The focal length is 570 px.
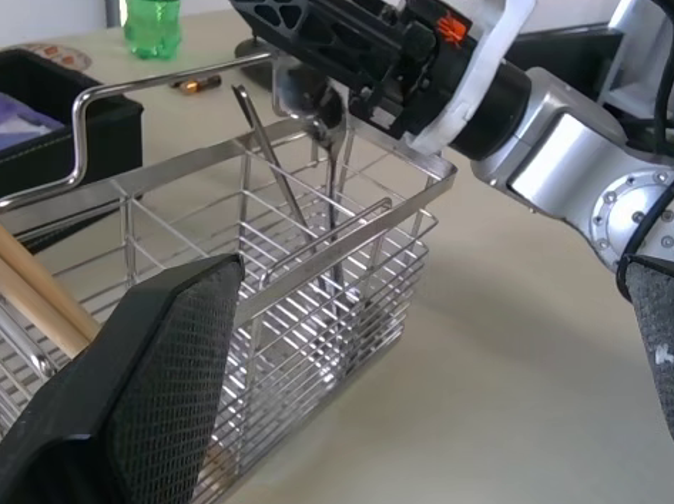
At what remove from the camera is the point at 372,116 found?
0.239m

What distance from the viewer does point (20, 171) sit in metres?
0.357

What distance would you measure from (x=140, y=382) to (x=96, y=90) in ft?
0.534

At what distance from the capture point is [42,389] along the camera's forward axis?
6.6 centimetres

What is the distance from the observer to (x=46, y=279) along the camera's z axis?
0.673 feet

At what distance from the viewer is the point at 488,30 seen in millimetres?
222

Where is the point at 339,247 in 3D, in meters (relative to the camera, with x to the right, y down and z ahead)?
(0.001, -0.002, 0.218)

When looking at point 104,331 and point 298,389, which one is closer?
point 104,331

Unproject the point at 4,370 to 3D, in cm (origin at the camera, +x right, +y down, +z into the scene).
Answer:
(-11.5, 4.1, 20.7)

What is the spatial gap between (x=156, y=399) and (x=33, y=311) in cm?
15.7

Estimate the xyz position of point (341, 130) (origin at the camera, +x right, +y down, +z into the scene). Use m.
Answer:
(0.003, -0.063, 0.293)

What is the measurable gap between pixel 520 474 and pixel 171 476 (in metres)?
0.279

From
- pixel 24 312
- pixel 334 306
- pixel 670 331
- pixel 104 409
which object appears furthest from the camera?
pixel 334 306

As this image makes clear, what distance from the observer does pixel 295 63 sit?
26.0 centimetres

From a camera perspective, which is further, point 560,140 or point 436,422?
point 436,422

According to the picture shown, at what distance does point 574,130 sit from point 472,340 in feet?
0.602

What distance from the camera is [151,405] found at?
69 millimetres

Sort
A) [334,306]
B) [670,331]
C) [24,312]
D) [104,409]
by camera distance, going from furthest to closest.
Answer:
[334,306], [24,312], [670,331], [104,409]

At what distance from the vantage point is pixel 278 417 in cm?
30.1

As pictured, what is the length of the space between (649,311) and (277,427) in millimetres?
237

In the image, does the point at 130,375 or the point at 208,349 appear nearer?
the point at 130,375

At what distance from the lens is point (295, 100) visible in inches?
10.73

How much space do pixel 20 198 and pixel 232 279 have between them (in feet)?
0.448
